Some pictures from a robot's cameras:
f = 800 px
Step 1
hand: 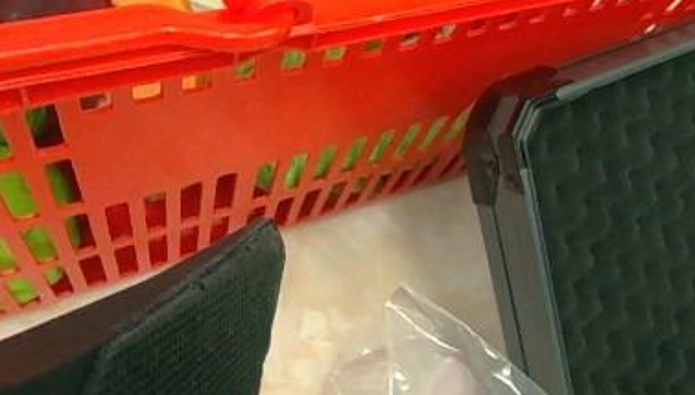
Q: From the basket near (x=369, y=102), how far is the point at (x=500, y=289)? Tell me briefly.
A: Somewhere around 100 millimeters.
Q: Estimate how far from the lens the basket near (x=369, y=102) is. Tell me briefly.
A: Approximately 338 millimeters.
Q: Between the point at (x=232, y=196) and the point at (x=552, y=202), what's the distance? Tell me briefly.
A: Looks like 146 millimeters.
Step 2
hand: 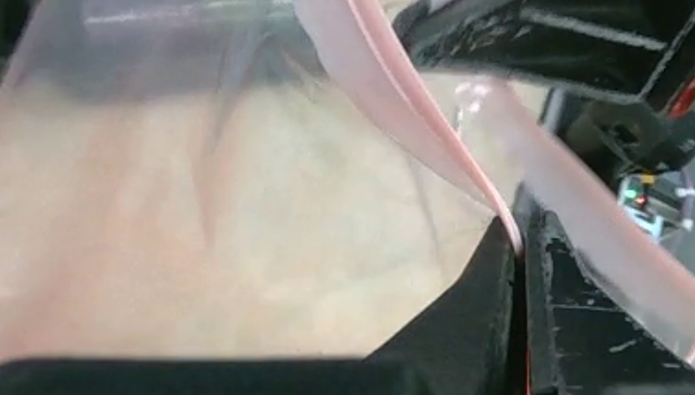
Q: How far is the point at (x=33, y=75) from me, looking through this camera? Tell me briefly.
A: About 557 millimeters from the camera.
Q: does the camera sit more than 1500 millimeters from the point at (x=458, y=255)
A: no
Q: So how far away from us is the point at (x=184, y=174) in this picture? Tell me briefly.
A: Somewhere near 574 millimeters.
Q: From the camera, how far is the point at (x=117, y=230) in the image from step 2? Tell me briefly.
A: Approximately 552 millimeters.
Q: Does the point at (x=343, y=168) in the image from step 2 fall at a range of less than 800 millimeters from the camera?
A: yes
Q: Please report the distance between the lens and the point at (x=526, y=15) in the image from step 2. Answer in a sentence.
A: That's 220 millimeters.
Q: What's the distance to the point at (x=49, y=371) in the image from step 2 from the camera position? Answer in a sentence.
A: That's 39 millimeters.
